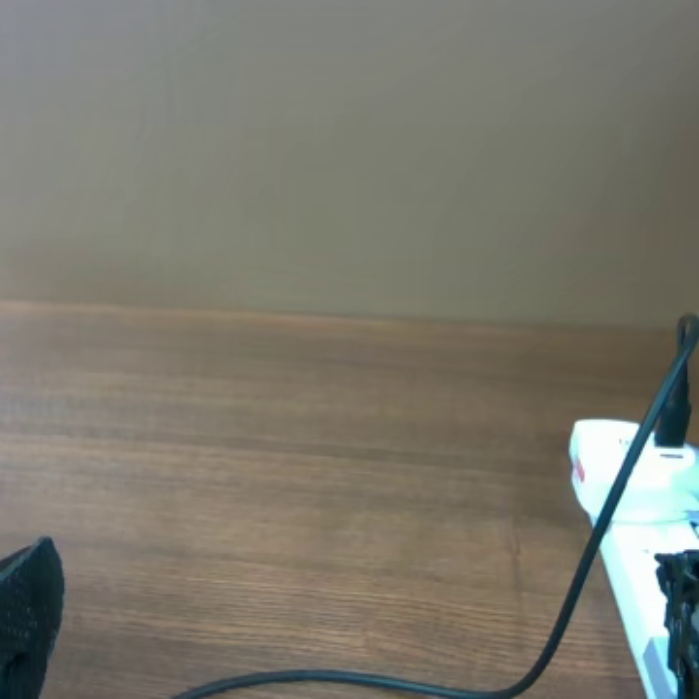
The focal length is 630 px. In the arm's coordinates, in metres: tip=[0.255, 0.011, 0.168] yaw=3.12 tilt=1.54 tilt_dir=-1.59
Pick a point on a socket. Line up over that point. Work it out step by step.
Socket: at (666, 534)
Going straight down, the gripper lands: below the image
Offset right in the image ≈ 0.158 m
Offset up in the image ≈ 0.177 m
Image right, in the arm's axes = (cos(yaw), sin(yaw)) = (cos(3.12), sin(3.12)) = (-1.000, 0.022)
Image up, in the arm's axes = (-sin(yaw), cos(yaw)) = (-0.022, -1.000)
Move = offset right × image right + offset up × image up = 0.158 × (-1.000, 0.022) + 0.177 × (-0.022, -1.000) = (-0.162, -0.174) m
Target = tip + move = (0.255, 0.011) + (-0.162, -0.174) = (0.093, -0.163) m
Distance to move = √((-0.162)² + (-0.174)²) = 0.238 m
Lined up before the move (within 0.02 m)? 0.238 ≥ 0.02, so no
